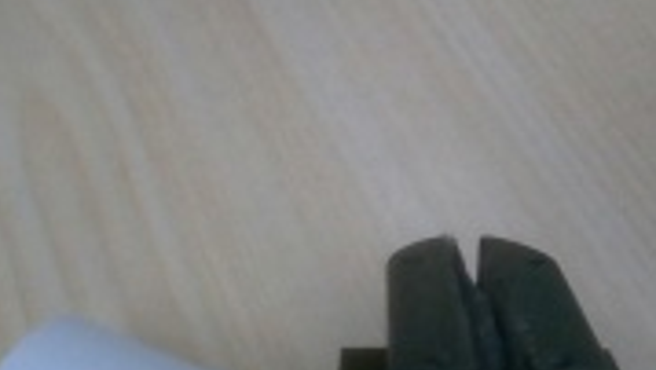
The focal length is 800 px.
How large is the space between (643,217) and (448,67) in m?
0.04

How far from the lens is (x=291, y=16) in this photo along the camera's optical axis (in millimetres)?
153

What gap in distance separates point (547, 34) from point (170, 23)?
70 millimetres

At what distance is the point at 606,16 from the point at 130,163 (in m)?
0.09

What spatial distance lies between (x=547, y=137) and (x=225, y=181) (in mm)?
56

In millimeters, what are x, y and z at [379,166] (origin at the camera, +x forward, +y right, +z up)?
(137, 9, 3)

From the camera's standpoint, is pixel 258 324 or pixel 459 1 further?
pixel 459 1

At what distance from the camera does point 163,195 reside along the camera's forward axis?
138 millimetres

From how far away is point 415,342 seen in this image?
0.256ft

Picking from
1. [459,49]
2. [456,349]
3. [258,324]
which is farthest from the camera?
[459,49]

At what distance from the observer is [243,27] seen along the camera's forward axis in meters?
0.15

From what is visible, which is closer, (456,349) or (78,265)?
(456,349)

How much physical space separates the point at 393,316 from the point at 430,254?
15 millimetres

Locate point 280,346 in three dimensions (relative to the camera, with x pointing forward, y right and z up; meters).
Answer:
(0.124, -0.007, -0.025)

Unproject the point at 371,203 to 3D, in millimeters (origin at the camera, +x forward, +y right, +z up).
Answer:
(134, 8, -3)

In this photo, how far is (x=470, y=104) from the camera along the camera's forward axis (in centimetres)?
14.1

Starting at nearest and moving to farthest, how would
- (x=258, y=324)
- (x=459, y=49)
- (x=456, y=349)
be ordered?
1. (x=456, y=349)
2. (x=258, y=324)
3. (x=459, y=49)

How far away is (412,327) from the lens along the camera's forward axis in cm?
8.1

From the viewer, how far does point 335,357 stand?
0.12 metres

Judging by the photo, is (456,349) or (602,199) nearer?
(456,349)

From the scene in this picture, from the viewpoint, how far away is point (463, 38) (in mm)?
148

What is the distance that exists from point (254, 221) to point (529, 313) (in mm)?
63

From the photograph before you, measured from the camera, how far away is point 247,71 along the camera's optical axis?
0.485ft
